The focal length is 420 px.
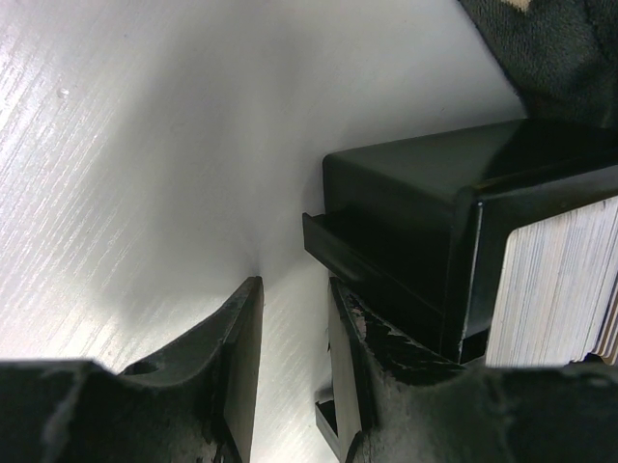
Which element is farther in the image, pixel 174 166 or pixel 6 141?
pixel 174 166

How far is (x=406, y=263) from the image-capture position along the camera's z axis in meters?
0.115

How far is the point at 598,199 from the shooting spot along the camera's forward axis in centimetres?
9.8

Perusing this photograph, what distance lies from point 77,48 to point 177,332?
0.300ft

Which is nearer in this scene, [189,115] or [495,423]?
[495,423]

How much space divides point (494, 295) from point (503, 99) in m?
0.112

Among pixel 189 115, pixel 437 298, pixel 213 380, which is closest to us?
pixel 213 380

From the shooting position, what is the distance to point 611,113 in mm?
164

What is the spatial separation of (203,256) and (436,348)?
0.259 feet

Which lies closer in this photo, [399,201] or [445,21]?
[399,201]

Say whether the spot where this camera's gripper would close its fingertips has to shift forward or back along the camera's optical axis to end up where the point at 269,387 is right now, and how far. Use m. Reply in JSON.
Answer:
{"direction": "forward", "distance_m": 0.022}

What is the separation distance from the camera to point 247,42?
122mm

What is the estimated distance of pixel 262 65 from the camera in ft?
0.413

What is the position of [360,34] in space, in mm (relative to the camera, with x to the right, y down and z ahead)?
(17, -65, 137)

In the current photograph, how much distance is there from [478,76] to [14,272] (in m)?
0.173

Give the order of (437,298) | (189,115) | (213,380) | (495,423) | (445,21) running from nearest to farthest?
(495,423)
(213,380)
(437,298)
(189,115)
(445,21)

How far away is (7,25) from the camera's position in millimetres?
96

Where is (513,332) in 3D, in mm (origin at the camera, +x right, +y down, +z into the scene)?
(51, 25, 104)

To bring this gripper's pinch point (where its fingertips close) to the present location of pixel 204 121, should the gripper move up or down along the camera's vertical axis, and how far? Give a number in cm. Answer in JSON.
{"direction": "up", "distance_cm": 5.2}

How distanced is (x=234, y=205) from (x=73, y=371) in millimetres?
106

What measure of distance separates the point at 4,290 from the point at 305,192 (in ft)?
0.314

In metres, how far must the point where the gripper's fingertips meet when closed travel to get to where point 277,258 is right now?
0.011

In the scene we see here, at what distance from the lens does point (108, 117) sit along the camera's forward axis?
0.112 metres

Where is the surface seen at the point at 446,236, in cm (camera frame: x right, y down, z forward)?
(3.1, 0.1, 9.6)

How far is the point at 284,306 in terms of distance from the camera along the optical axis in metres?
0.160

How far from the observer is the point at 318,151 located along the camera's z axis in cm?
14.4

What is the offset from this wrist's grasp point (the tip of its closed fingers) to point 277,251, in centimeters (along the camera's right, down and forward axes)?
(-0.6, -1.2, 0.1)
